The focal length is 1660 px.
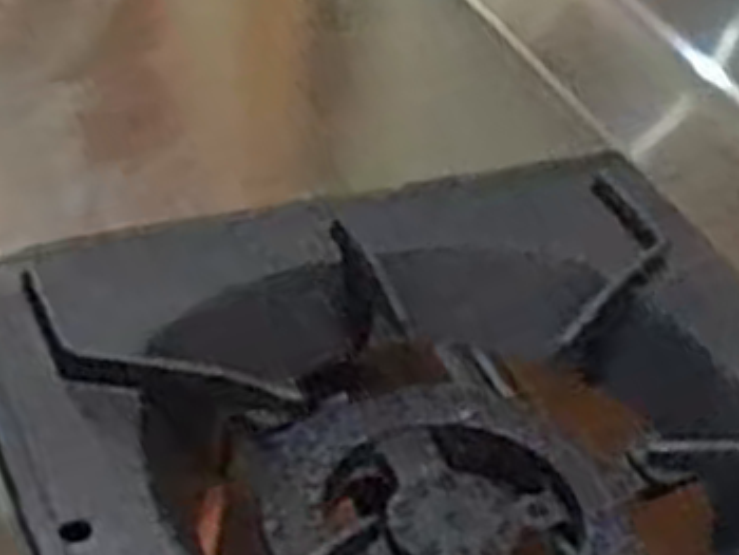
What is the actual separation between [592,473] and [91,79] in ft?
0.949

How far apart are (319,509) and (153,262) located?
120mm

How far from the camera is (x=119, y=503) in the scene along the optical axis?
1.754ft

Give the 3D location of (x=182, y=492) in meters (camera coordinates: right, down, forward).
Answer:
(-0.066, 0.076, 0.596)

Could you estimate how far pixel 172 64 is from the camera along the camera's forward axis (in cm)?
76.4

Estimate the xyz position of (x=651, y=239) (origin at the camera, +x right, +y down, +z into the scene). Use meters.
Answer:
(0.113, -0.015, 0.661)

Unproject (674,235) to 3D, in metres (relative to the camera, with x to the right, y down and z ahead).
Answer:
(0.122, -0.017, 0.655)

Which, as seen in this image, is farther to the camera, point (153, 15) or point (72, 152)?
point (153, 15)

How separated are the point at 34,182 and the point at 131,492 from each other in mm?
189

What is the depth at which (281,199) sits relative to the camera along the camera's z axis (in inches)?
27.01

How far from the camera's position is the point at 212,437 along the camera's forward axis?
1.938 feet

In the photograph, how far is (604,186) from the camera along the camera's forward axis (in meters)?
0.686

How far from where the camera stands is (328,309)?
64.5cm

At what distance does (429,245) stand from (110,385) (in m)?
0.155

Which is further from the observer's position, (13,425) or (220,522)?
(220,522)

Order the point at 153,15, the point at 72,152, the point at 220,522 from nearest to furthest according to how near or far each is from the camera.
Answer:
1. the point at 220,522
2. the point at 72,152
3. the point at 153,15

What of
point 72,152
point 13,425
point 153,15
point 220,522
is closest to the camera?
point 13,425

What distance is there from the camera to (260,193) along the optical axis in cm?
69.6

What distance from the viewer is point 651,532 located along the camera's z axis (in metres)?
0.620

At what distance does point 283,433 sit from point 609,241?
0.165 m

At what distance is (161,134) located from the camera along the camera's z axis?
0.722 m

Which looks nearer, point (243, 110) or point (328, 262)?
point (328, 262)

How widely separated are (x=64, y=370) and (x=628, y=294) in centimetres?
22.0
